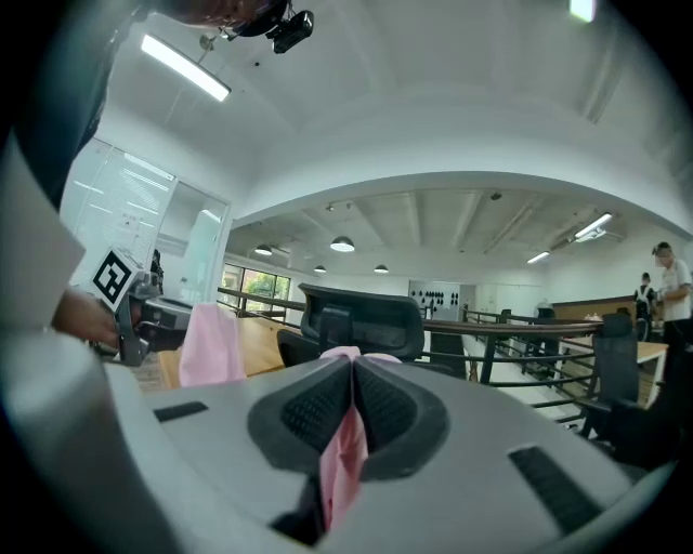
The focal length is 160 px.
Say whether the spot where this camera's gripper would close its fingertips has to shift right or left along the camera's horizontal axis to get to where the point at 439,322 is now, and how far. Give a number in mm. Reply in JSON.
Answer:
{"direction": "right", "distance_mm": 645}

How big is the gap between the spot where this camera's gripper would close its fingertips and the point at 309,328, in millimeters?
361

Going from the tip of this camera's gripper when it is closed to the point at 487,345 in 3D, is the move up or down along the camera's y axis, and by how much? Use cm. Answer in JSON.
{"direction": "down", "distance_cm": 46.3}

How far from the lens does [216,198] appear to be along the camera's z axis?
209.6 centimetres

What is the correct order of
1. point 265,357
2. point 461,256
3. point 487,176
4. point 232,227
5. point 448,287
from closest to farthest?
point 265,357
point 487,176
point 232,227
point 461,256
point 448,287

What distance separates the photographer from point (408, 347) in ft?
1.096

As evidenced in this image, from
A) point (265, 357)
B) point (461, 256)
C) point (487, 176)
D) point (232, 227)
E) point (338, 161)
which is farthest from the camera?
point (461, 256)

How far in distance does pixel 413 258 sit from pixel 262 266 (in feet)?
20.079

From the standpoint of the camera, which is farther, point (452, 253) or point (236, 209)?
point (452, 253)

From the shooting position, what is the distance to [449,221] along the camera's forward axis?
4645 millimetres

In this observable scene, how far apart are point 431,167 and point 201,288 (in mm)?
3489

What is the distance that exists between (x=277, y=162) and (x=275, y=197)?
0.867m

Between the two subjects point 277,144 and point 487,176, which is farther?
point 277,144

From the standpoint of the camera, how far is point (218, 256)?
2.241 metres

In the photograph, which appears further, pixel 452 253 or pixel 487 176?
pixel 452 253

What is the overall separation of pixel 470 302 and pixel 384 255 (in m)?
4.318

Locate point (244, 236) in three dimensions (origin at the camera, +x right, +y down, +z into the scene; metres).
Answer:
(-3.861, -1.375, 5.158)

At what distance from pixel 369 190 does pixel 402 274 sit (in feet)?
18.407

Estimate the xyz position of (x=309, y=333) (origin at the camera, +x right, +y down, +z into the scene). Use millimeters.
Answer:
(-118, 163, 428)

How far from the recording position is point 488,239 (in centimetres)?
482.7

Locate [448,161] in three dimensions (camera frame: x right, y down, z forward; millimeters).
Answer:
(848, -992, 1138)

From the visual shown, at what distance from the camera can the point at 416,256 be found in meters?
6.681

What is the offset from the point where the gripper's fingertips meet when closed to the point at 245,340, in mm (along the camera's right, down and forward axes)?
(-674, 367, 788)

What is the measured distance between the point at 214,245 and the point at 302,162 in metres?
1.930

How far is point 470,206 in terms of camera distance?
11.605 feet

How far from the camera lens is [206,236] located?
2.166 metres

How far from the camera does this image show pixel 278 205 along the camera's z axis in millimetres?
1981
